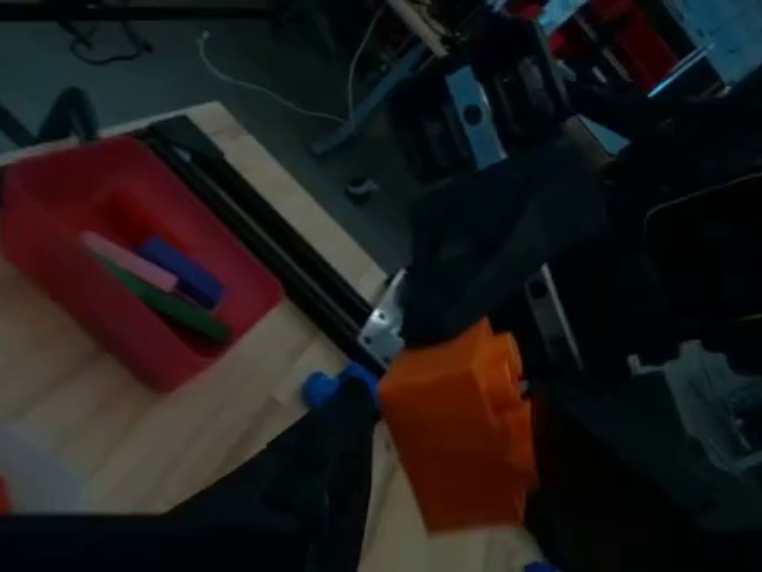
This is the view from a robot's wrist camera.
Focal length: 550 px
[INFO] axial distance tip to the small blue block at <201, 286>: 33.3 cm.
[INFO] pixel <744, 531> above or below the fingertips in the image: Below.
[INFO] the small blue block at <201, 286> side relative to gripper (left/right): Left.
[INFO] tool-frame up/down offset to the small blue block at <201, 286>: 8.0 cm down.
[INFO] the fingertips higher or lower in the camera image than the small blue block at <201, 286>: Lower.
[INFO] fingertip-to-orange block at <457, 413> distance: 1.1 cm.
